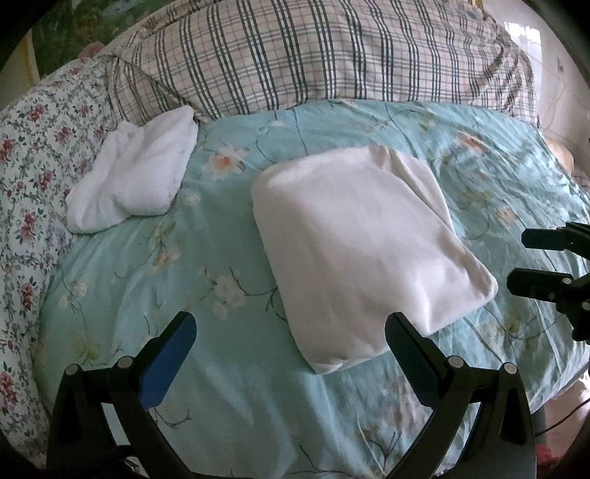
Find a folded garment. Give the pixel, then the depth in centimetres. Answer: x=364, y=243, 20.9 centimetres
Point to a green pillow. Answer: I can't see the green pillow here.
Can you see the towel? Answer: yep
